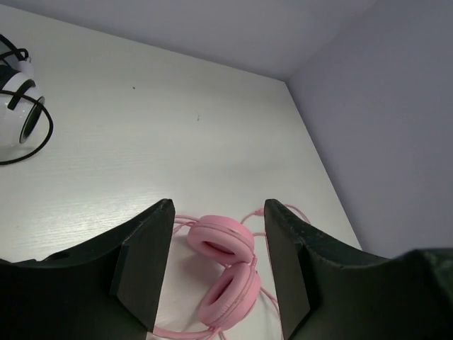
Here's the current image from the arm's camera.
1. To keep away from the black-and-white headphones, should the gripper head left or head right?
right
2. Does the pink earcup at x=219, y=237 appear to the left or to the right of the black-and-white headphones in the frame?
right
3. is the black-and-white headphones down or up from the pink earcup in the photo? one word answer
up
